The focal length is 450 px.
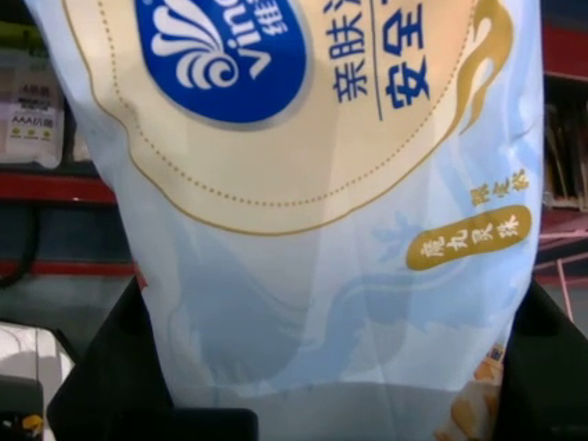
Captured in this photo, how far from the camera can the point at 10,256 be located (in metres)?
0.97

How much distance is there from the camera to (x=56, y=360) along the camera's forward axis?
2.679 ft

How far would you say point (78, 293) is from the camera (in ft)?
3.38

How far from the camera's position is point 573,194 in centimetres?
89.0

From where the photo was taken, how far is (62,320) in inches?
39.92

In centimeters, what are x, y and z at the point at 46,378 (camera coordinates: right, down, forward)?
(-45.5, 29.0, 82.0)

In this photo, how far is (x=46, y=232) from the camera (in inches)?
39.31

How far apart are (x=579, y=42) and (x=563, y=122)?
0.61m

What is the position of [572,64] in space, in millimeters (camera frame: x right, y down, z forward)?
(247, -139, 403)

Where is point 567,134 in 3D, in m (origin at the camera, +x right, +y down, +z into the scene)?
(0.551, -0.173, 0.914)

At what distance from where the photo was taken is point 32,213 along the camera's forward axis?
3.193ft

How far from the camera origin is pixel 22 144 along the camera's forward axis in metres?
0.61

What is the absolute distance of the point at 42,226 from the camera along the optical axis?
996 millimetres
